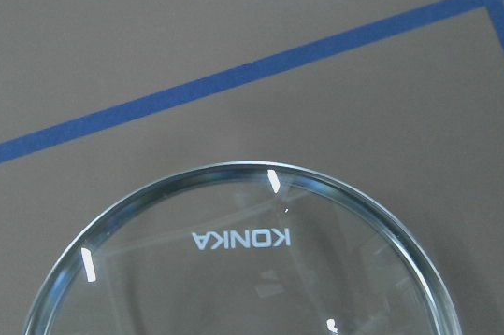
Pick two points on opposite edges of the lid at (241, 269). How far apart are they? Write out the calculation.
Physical size ≈ 17.2 cm
Opposite edges: (52, 269), (434, 269)
Apparent size = 434 - 52 = 382 px
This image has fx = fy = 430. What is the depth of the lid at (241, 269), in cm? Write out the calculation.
Distance from the camera = focal length · physical size / apparent size = 430 · 17.2 / 382 = 19.4 cm
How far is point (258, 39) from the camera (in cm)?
22.9
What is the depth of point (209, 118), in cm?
22.6
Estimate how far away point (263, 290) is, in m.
0.21
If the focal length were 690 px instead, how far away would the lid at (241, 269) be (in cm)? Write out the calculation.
Distance from the camera = focal length · physical size / apparent size = 690 · 17.2 / 382 = 31.1 cm
